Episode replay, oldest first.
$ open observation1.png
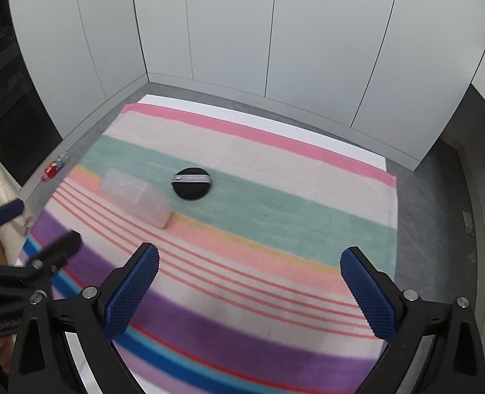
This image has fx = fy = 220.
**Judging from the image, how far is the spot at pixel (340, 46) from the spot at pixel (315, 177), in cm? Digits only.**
73.1

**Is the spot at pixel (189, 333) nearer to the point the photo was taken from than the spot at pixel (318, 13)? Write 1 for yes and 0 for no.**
1

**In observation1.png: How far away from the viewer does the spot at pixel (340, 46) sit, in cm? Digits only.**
68.0

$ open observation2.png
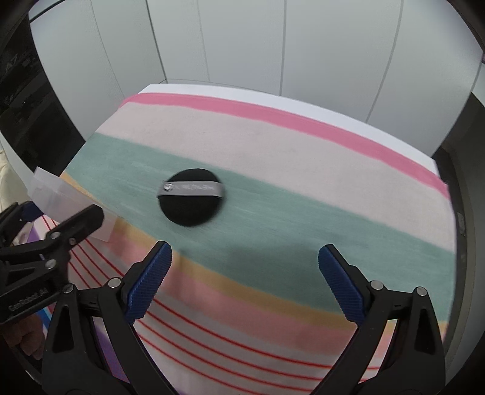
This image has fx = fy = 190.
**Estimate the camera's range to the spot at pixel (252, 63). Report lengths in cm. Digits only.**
80.2

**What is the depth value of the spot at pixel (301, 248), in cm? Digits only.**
13.1

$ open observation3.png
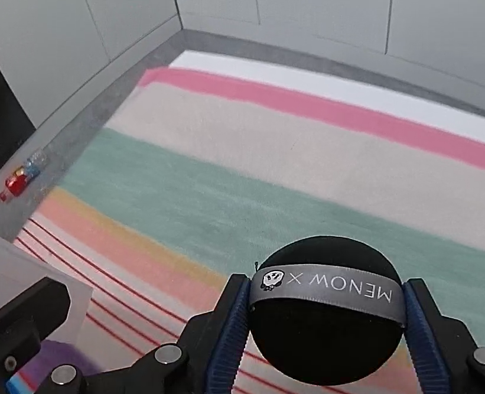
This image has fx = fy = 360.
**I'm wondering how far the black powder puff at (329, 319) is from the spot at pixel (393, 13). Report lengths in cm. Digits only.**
100.7

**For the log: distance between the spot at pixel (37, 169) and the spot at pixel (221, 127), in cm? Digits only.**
100.1

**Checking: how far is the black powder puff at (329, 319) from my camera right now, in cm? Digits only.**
9.6

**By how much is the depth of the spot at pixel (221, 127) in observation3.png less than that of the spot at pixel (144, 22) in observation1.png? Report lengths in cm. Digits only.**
59.5

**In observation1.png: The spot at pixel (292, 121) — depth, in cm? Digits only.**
110.1

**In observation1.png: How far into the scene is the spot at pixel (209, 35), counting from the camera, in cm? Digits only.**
89.6

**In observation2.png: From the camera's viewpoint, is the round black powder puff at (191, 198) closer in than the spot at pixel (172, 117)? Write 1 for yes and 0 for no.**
1

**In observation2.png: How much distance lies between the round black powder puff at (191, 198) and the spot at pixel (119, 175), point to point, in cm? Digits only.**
10.7

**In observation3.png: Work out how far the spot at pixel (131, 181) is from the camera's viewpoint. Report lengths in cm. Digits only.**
32.4

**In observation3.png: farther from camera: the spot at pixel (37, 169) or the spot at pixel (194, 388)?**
spot at pixel (37, 169)

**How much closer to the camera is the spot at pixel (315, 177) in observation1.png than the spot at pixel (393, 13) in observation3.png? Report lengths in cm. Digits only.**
52.6

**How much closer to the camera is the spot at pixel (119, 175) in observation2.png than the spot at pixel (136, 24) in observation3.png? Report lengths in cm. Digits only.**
108.3

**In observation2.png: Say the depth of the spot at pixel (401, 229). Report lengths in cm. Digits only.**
12.9

